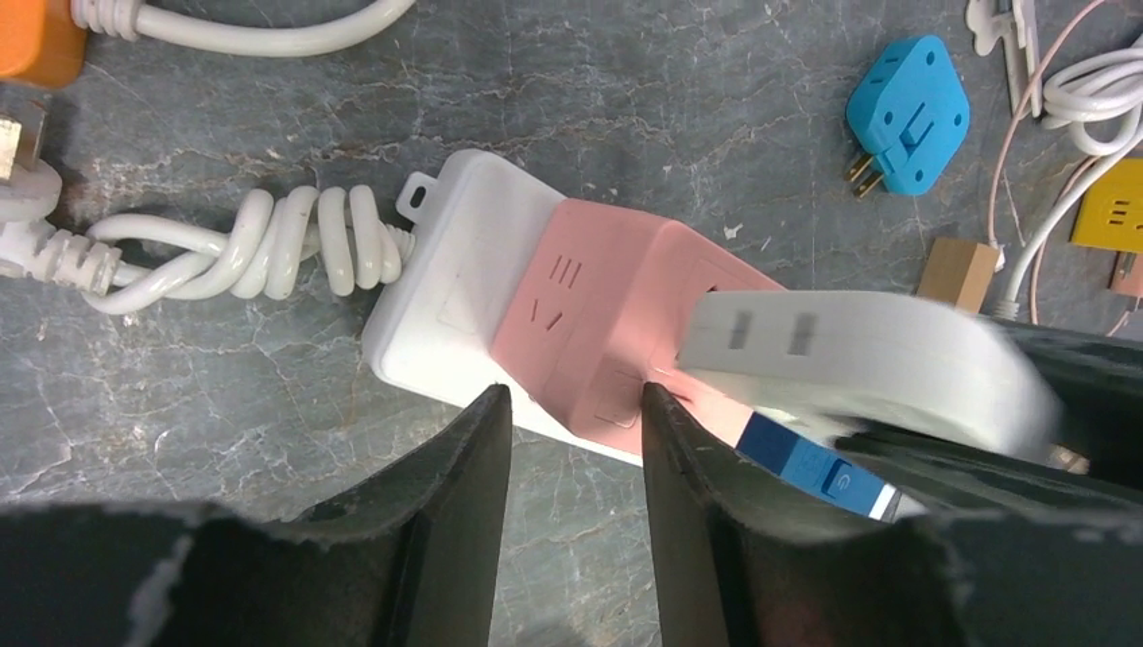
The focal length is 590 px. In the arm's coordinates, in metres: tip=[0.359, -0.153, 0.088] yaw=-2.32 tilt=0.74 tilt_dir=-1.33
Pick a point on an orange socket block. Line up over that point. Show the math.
Orange socket block: at (41, 37)
Spot straight below the gripper: (573, 398)
Gap right in the image ≈ -0.102 m
Gap up in the image ≈ 0.085 m
Image right, in the arm's axes = (cos(yaw), sin(yaw)) = (cos(-2.32), sin(-2.32)) = (-0.681, -0.732)
Image up, in the arm's axes = (-sin(yaw), cos(yaw)) = (0.732, -0.681)
Move = gap right × image right + gap up × image up = -0.102 × (-0.681, -0.732) + 0.085 × (0.732, -0.681) = (0.132, 0.017) m
New position = tip + move = (0.359, -0.153) + (0.132, 0.017) = (0.491, -0.136) m
Distance to move = √(0.132² + 0.017²) = 0.133 m
Already lined up (within 0.02 m)? 0.133 ≥ 0.02, so no
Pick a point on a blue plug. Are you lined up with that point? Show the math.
Blue plug: at (906, 111)
Spot straight below the gripper: (573, 398)
Gap right in the image ≈ 0.205 m
Gap up in the image ≈ 0.079 m
Image right, in the arm's axes = (cos(yaw), sin(yaw)) = (cos(-2.32), sin(-2.32)) = (-0.681, -0.732)
Image up, in the arm's axes = (-sin(yaw), cos(yaw)) = (0.732, -0.681)
Move = gap right × image right + gap up × image up = 0.205 × (-0.681, -0.732) + 0.079 × (0.732, -0.681) = (-0.082, -0.204) m
New position = tip + move = (0.359, -0.153) + (-0.082, -0.204) = (0.277, -0.357) m
Distance to move = √((-0.082)² + (-0.204)²) = 0.220 m
Lined up (within 0.02 m)? 0.220 ≥ 0.02, so no
